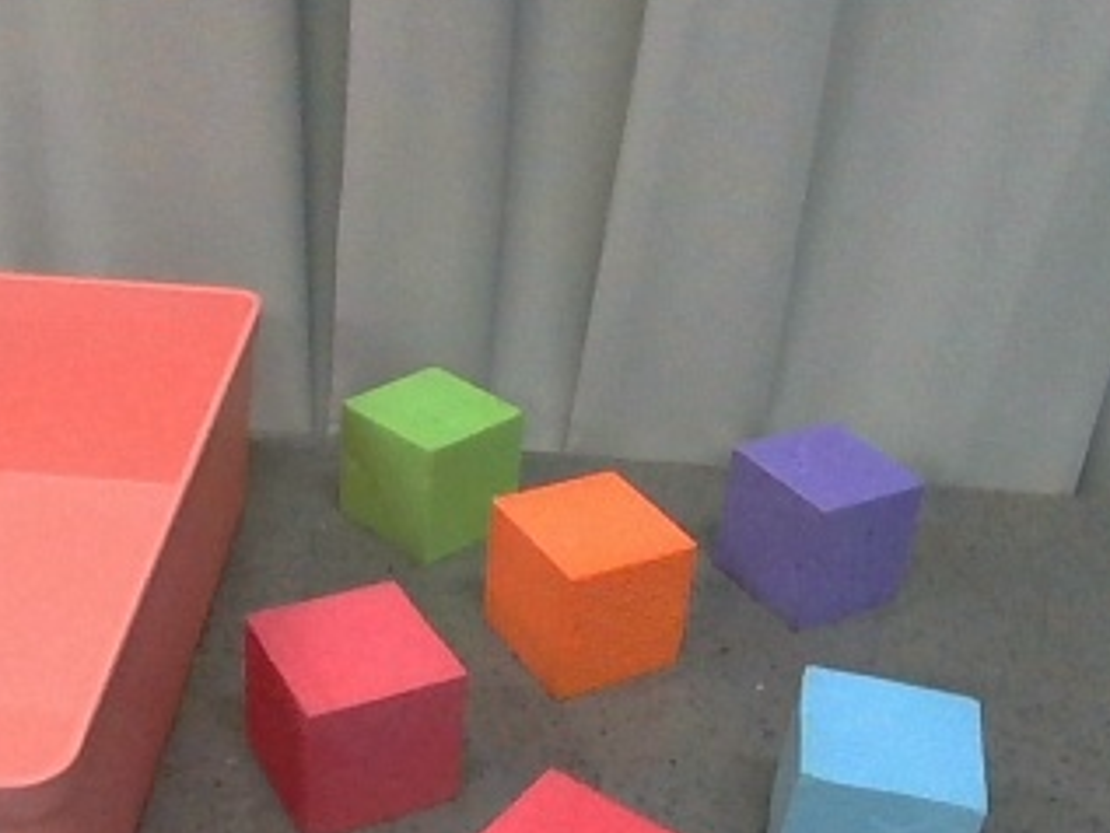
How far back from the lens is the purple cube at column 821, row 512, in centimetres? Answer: 58.2
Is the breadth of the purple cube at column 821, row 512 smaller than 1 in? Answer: No
